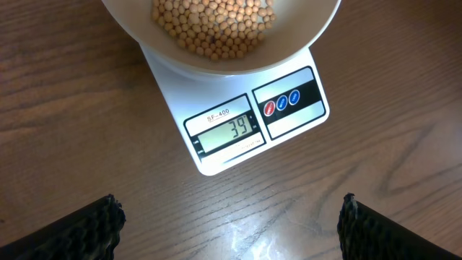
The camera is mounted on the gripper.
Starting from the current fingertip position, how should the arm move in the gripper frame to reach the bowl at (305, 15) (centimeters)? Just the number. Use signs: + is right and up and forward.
[5.7, 7.3, 13.2]
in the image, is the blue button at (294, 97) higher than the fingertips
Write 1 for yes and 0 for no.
1
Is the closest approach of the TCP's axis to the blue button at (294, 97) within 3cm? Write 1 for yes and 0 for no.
0
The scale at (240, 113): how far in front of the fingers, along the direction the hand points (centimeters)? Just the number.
14.5
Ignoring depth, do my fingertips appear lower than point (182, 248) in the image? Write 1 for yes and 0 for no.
0
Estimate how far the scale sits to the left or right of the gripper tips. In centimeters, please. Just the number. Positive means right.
0.8
